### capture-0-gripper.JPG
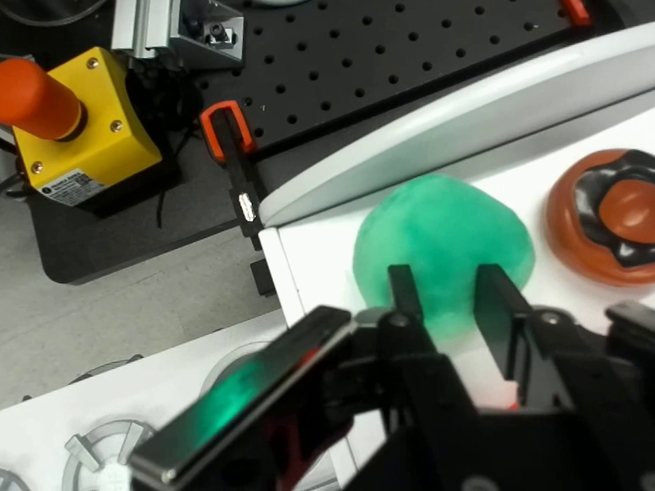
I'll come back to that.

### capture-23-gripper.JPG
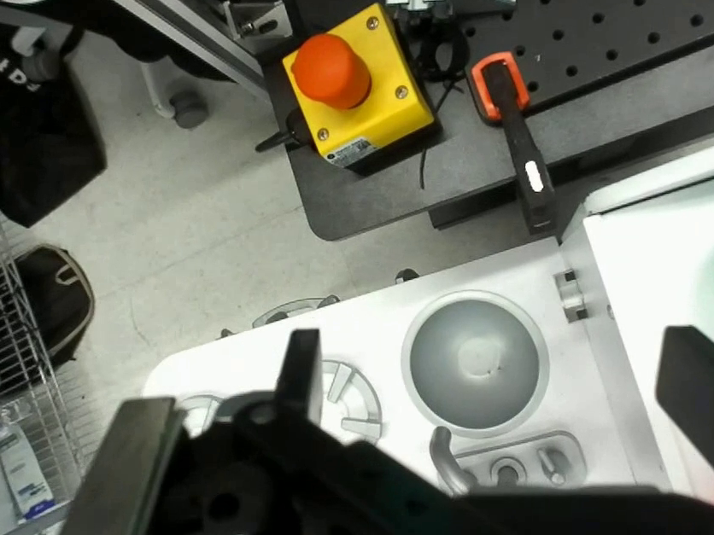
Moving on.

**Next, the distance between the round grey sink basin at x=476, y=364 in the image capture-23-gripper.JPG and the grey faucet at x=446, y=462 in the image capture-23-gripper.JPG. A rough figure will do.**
I'd say 19cm.

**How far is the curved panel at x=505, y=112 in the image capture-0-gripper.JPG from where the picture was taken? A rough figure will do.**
About 20cm.

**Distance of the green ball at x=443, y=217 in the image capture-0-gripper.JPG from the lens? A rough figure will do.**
Around 17cm.

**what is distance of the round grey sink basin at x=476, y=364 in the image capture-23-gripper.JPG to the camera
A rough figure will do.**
73cm, roughly.

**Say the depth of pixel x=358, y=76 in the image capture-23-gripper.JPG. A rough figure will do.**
Depth: 36cm.

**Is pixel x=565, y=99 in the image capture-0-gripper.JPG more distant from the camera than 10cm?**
yep

